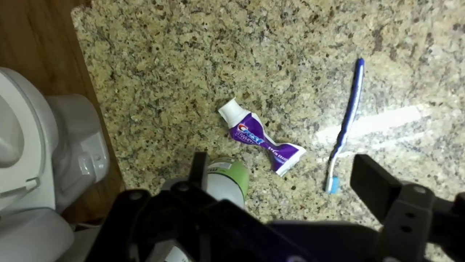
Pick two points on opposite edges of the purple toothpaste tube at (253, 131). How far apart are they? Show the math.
True size: about 12.6 cm
Endpoints: (222, 106), (294, 164)
Apparent size = sqrt((294 - 222)^2 + (164 - 106)^2) = 92 px
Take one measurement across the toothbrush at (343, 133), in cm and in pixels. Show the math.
True size: about 18.6 cm
Endpoints: (329, 193), (361, 58)
Apparent size = sqrt((361 - 329)^2 + (193 - 58)^2) = 139 px
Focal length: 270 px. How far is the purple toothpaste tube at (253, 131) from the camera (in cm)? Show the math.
Distance from the camera = focal length * true size / apparent size = 270 * 12.6 / 92 = 37.0 cm
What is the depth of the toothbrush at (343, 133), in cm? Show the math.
Distance from the camera = focal length * true size / apparent size = 270 * 18.6 / 139 = 36.1 cm
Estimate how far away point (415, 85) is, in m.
0.35
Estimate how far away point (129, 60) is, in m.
0.40
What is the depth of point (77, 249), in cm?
102.0
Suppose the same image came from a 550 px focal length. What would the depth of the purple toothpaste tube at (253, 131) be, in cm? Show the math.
Distance from the camera = focal length * true size / apparent size = 550 * 12.6 / 92 = 75.3 cm
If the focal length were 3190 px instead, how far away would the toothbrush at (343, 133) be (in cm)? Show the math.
Distance from the camera = focal length * true size / apparent size = 3190 * 18.6 / 139 = 426.9 cm
